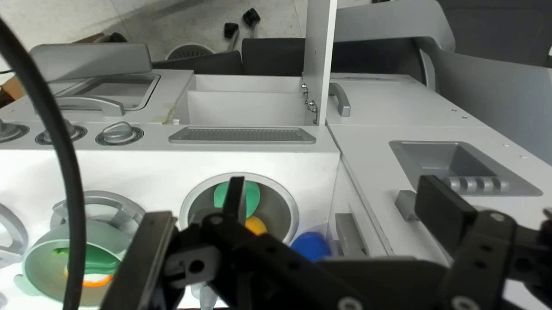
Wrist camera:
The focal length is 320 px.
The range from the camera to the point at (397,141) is 44.7cm.
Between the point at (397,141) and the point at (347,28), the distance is 22.2cm.
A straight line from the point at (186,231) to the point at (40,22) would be 139.2cm long.
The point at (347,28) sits 53.9cm from the camera.
